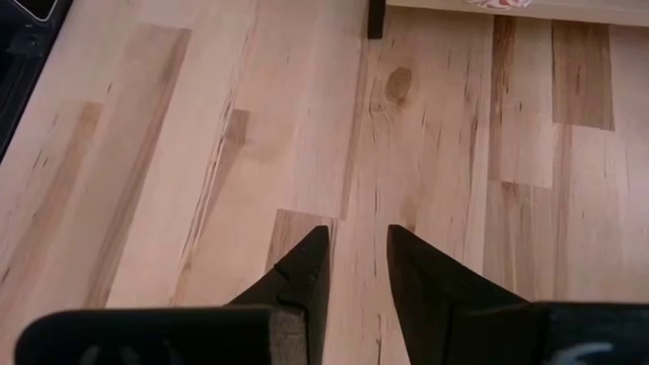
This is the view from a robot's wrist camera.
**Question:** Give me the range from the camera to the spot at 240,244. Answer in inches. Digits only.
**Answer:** 8.0

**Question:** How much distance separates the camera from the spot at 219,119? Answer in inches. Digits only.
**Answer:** 8.8

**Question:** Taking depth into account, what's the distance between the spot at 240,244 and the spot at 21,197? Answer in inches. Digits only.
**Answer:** 5.6

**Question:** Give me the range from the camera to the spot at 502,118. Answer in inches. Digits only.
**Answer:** 9.0

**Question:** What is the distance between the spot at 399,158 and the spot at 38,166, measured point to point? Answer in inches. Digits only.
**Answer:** 9.3

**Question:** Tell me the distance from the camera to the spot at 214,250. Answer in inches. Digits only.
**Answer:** 7.9

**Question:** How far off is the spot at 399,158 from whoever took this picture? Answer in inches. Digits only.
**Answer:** 8.6

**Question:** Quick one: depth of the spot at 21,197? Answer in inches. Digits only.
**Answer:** 8.1

